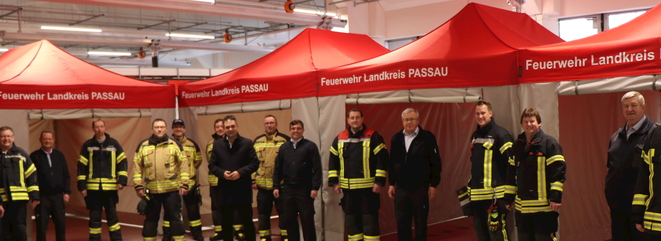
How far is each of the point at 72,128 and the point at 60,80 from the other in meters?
2.58

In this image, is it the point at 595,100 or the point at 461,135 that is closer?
the point at 595,100

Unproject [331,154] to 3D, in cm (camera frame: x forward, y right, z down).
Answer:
(657, 1, 35)

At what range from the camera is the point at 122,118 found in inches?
366

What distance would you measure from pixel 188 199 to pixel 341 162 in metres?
2.30

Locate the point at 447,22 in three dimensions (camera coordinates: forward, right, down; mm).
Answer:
(6563, 1220, -1020)

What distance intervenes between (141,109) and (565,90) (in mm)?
5485

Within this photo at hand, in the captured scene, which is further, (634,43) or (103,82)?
(103,82)

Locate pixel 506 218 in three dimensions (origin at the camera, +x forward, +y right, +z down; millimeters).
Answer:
(5410, 1514, 846)

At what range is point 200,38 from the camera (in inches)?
720

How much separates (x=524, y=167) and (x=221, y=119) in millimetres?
4410

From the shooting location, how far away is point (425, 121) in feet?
25.2

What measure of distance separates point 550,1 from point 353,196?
8.58 meters

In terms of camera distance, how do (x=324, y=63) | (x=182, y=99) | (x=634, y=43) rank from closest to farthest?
(x=634, y=43)
(x=324, y=63)
(x=182, y=99)

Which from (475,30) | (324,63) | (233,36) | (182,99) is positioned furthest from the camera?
(233,36)

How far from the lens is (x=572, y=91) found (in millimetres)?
5084

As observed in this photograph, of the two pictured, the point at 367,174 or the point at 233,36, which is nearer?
the point at 367,174

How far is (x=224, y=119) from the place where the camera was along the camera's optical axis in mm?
6522

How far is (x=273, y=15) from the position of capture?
14.6 metres

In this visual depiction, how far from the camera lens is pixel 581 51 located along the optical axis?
16.4ft

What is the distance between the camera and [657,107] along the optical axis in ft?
24.2

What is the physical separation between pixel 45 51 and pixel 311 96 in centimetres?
393

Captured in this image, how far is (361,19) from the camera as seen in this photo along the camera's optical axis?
16.5m
